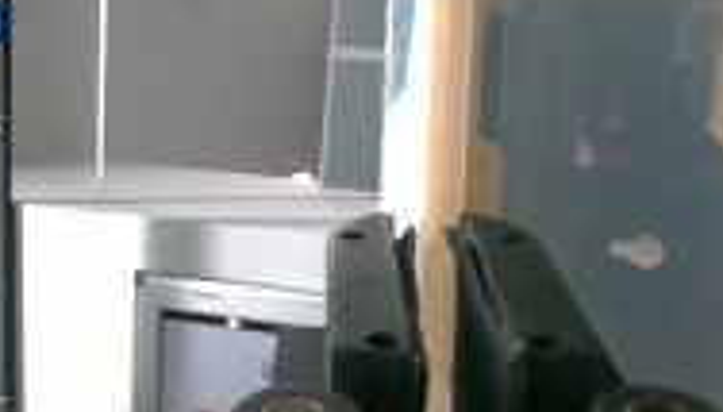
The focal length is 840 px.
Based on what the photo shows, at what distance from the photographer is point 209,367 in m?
1.460

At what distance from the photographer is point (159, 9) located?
2.223 meters

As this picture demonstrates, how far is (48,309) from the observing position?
160.2cm

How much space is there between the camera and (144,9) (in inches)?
85.68

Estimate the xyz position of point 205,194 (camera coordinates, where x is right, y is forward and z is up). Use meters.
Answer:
(-0.338, 1.800, 0.024)

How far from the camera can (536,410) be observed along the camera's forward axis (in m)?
0.077

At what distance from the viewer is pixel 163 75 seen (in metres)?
2.256

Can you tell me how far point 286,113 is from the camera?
275.5cm

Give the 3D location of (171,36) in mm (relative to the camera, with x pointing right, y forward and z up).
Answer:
(-518, 2268, 457)

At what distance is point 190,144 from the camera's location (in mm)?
2365

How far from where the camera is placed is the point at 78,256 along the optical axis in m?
1.562

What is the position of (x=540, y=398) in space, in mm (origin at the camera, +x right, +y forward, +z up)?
(16, 77, -18)
